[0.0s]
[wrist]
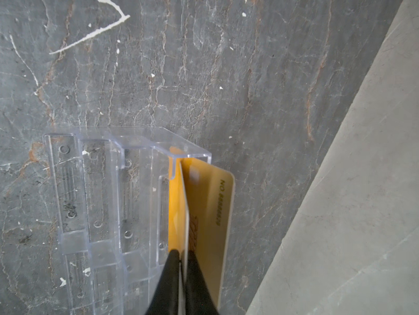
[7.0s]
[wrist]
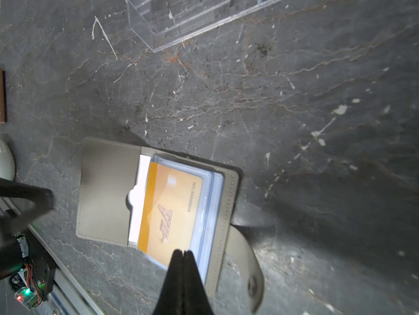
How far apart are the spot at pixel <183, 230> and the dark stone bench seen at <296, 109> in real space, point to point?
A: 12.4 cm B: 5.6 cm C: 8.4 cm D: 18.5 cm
A
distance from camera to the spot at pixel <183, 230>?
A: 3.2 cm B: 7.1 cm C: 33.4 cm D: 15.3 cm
D
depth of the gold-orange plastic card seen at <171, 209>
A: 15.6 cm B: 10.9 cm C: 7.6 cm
A
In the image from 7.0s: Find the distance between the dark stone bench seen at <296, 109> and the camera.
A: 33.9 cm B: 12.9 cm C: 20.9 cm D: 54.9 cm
B
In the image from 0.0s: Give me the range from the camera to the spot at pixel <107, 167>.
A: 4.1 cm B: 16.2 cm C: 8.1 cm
B
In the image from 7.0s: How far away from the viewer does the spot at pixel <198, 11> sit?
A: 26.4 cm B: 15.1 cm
B
